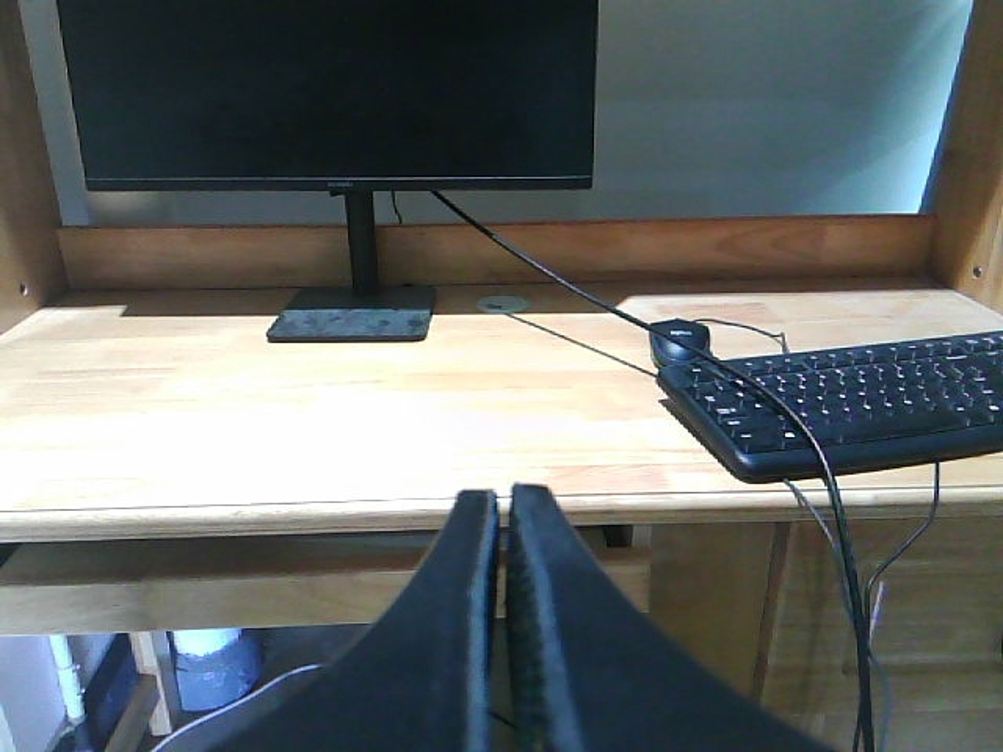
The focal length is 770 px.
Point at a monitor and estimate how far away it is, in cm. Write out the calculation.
Pixel: (326, 94)
Edges: (83, 169), (590, 169)
Apparent span = 590 - 83 = 507 px
True span ≈ 53.4 cm
Distance from the camera = focal length · true span / apparent span = 770 · 53.4 / 507 = 81.1 cm
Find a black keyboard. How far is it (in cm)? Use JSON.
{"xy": [847, 400], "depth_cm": 63.3}
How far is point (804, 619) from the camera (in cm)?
61.7
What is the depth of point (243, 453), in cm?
60.9
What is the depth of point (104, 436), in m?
0.633
